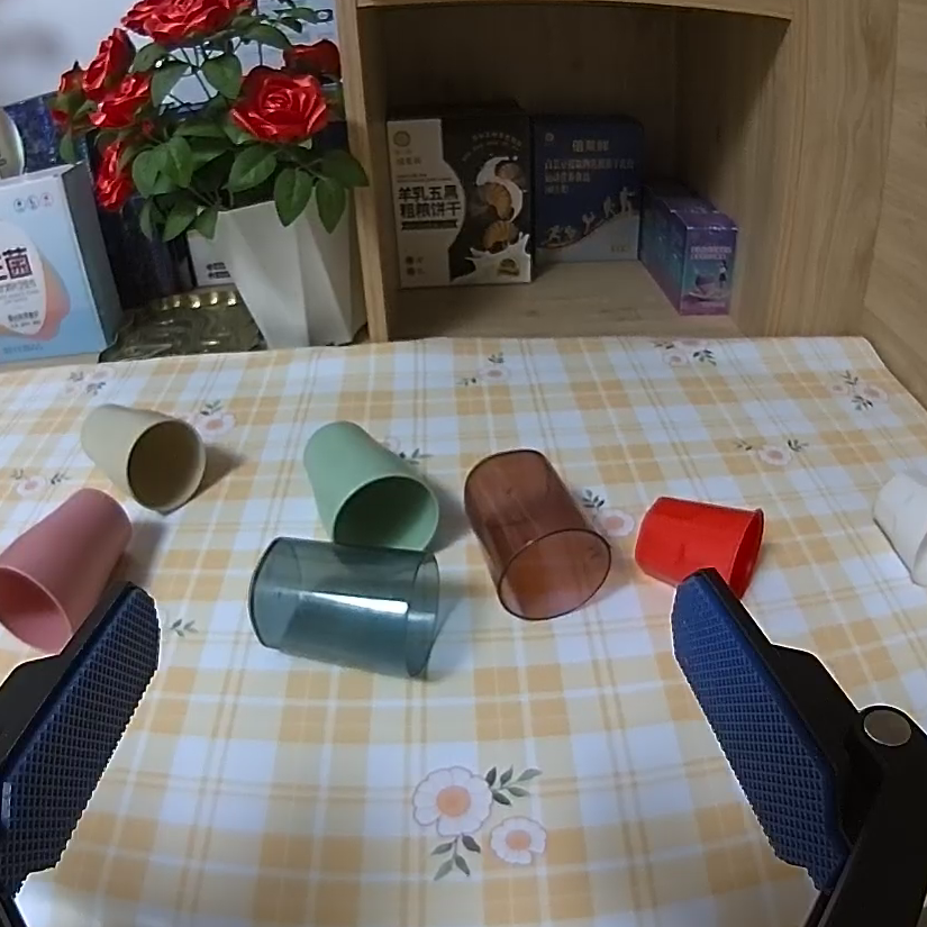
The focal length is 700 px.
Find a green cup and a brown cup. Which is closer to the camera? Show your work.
Green cup: at (385, 509), depth ≈ 46.5 cm
Brown cup: at (547, 560), depth ≈ 37.6 cm
Depths: 37.6 < 46.5
Answer: brown cup
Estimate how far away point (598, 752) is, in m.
0.32
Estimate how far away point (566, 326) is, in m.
0.78
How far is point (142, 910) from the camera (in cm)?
24.6
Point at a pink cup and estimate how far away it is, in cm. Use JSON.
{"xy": [48, 580], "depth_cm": 36.1}
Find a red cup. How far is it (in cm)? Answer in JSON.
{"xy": [679, 539], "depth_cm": 37.9}
